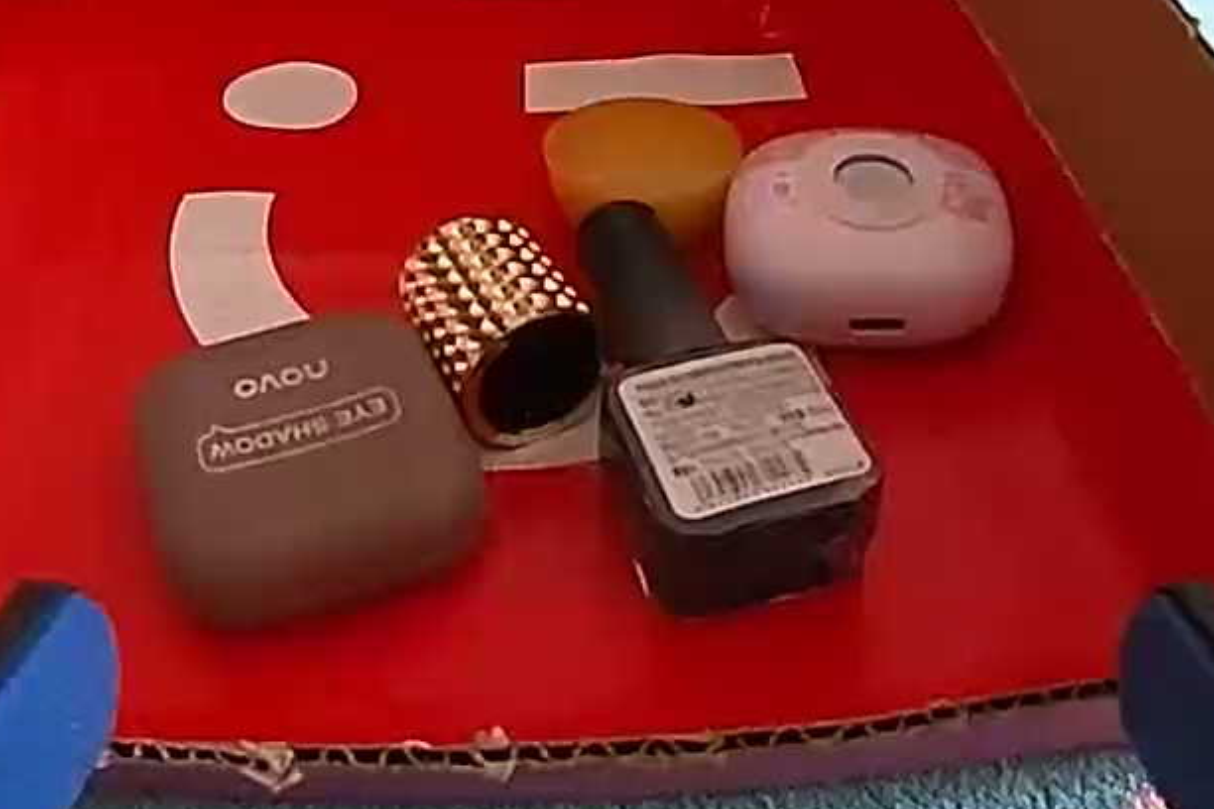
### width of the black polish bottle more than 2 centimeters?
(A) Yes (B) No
(A) Yes

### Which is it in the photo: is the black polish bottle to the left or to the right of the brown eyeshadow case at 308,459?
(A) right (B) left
(A) right

